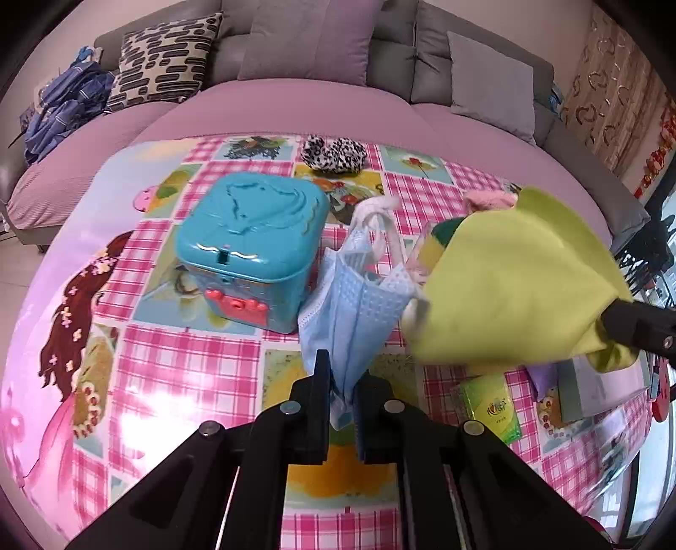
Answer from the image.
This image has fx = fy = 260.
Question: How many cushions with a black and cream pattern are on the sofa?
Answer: There is one black and cream patterned cushion on the sofa.

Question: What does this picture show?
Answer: A black gripper holds a light blue face mask over a table with a colourful pink checked cover, with a turquoise box, a yellow-green cloth and other items around it and a sofa behind.

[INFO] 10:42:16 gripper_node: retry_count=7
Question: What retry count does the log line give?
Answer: The log line gives a retry count of 7.

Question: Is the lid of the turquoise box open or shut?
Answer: It is shut.

Question: What's the camera's distance to the point at x=412, y=209 (cm)? Digits only.
Answer: 29.9

